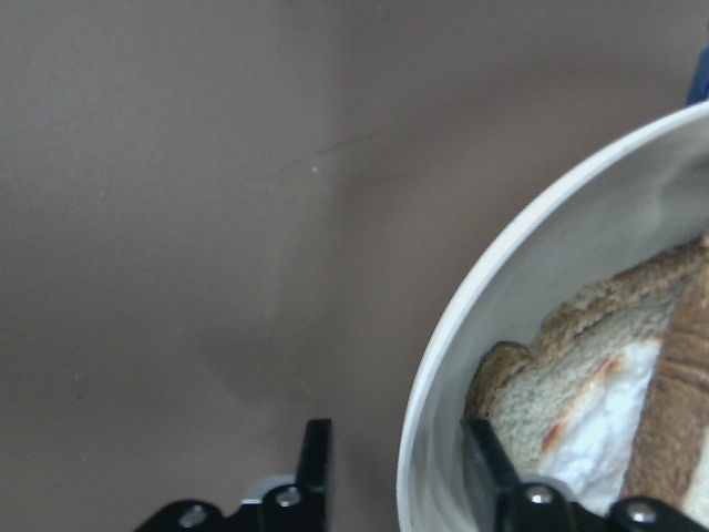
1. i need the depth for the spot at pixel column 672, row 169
Maybe 14.6cm.
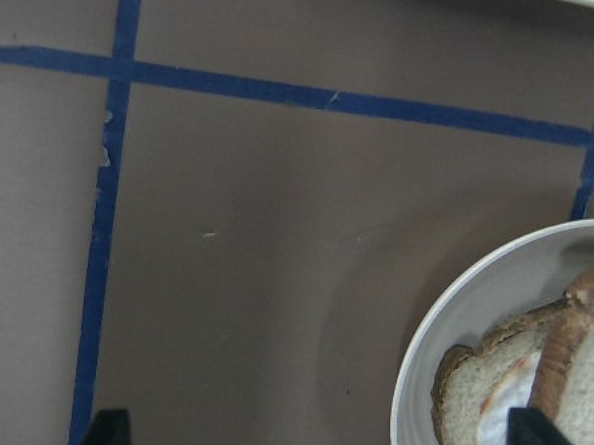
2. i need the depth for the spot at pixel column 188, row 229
Maybe 29.6cm.
